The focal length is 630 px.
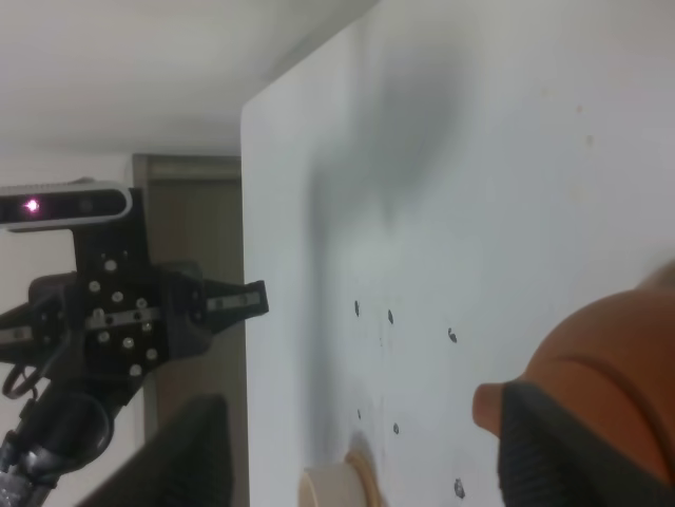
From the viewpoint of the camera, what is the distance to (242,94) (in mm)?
751

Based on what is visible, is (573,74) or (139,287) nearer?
(573,74)

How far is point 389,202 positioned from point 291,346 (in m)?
0.276

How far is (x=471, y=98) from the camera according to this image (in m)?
0.319

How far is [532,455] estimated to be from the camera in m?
0.097

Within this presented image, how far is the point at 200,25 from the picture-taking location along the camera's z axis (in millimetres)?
559

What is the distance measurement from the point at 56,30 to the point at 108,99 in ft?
0.636

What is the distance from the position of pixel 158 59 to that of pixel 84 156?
16.37 inches

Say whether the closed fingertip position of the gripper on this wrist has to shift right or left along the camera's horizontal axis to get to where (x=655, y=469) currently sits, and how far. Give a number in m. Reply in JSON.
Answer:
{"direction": "right", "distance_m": 0.063}

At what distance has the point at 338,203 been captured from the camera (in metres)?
0.506

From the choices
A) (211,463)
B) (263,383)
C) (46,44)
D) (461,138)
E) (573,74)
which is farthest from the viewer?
(263,383)

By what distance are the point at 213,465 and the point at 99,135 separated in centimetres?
85.3

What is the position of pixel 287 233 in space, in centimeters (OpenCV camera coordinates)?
(-4.9, -2.4, 64.9)

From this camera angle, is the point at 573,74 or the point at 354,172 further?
the point at 354,172

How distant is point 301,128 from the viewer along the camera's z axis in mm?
590

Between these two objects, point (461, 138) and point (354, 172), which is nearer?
point (461, 138)

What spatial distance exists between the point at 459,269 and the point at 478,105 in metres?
0.085

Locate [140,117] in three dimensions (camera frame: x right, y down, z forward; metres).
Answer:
(-0.245, -0.175, 0.806)

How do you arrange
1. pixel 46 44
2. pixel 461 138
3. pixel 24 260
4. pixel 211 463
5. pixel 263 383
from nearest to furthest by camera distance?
pixel 211 463 < pixel 461 138 < pixel 46 44 < pixel 263 383 < pixel 24 260

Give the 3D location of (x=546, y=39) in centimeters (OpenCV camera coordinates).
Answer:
(8.7, -9.0, 26.5)

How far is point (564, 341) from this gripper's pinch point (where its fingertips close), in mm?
76

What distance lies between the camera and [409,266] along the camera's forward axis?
391mm

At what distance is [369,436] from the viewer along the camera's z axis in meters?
0.459

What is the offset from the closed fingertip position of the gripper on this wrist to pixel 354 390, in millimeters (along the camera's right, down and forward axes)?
(10, 71, 365)

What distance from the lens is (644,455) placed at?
0.453ft

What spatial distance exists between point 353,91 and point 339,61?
4.2 cm

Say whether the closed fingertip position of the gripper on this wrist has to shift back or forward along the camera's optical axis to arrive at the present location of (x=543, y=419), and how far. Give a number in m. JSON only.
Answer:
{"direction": "back", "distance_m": 0.021}
